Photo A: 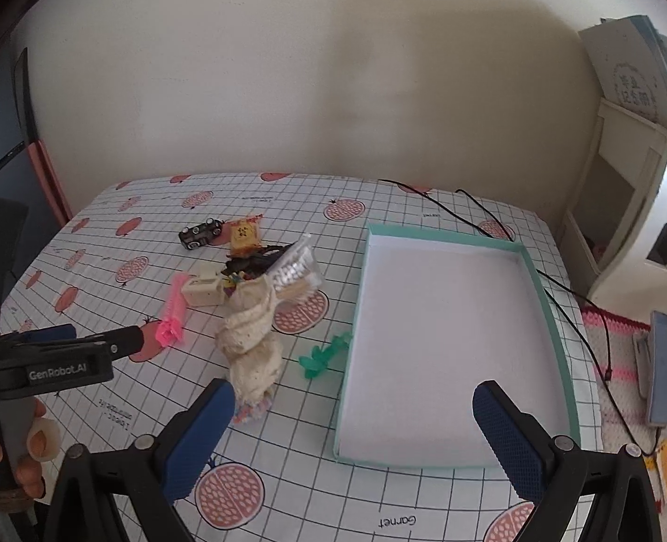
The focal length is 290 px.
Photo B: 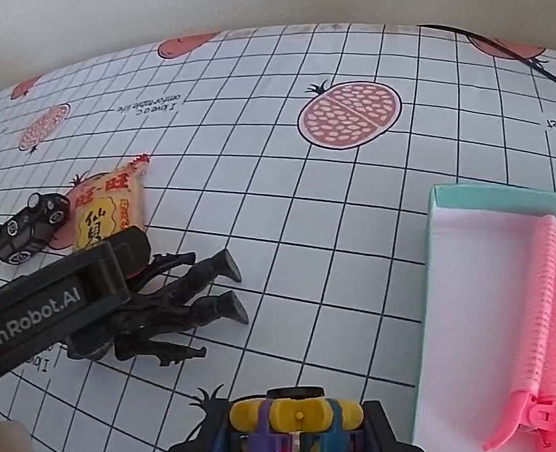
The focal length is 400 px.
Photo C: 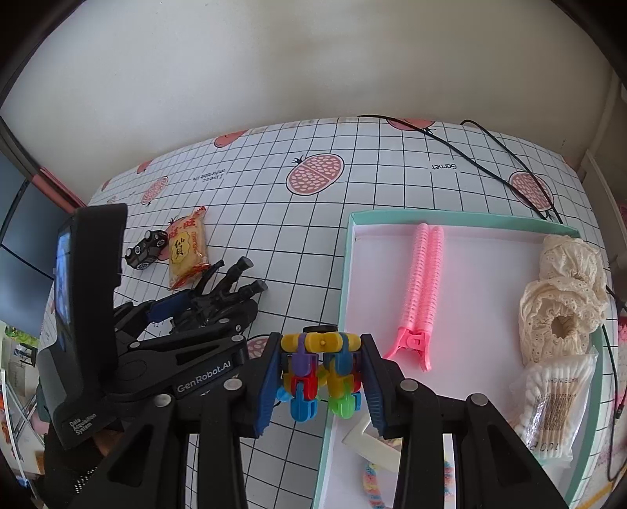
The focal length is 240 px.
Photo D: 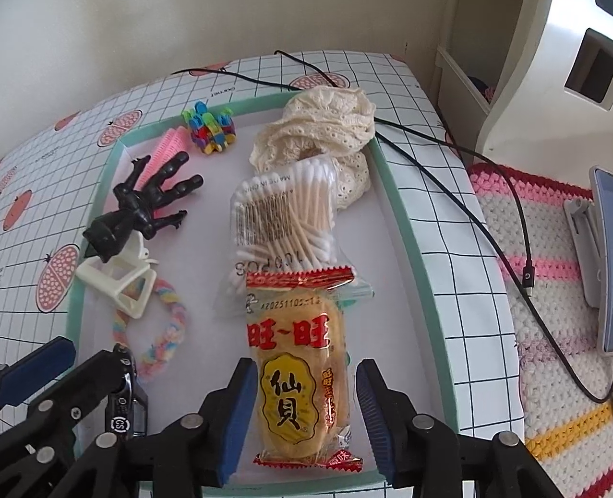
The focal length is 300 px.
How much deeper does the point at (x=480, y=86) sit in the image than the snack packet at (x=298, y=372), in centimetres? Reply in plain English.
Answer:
Roughly 25.2 centimetres.
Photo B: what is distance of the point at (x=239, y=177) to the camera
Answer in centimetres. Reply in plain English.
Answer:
Depth: 24.6 centimetres.
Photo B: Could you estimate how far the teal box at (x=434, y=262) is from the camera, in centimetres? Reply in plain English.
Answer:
The camera is 17.8 centimetres from the teal box at (x=434, y=262).
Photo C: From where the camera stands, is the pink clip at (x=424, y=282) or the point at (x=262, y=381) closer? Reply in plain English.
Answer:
The point at (x=262, y=381) is the nearer one.
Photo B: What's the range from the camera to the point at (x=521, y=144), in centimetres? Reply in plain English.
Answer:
21.1 centimetres, roughly.
